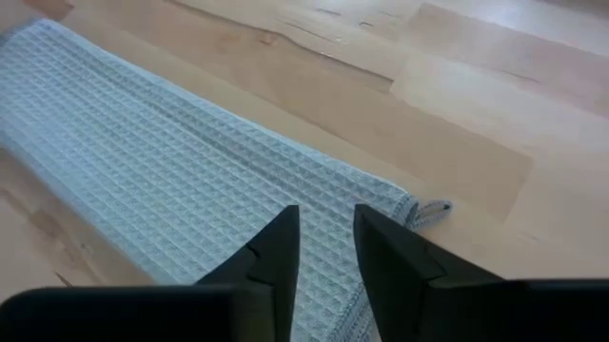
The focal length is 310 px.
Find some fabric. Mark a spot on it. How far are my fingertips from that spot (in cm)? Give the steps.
Where the fingertips would meet: at (333, 222), depth ≈ 10.9 cm
Fabric: at (172, 172), depth ≈ 20.8 cm
Forward = object depth − fingertip depth = 20.8 − 10.9 = 9.9 cm
Right of the fingertips ≈ -9.8 cm
Down from the fingertips ≈ -1.7 cm
Straight-line distance = √(forward² + right² + down²) = √(9.9² + (-9.8)² + (-1.7)²) = 14.0 cm
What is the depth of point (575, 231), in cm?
16.3
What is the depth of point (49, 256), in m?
0.208
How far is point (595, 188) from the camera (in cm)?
16.9
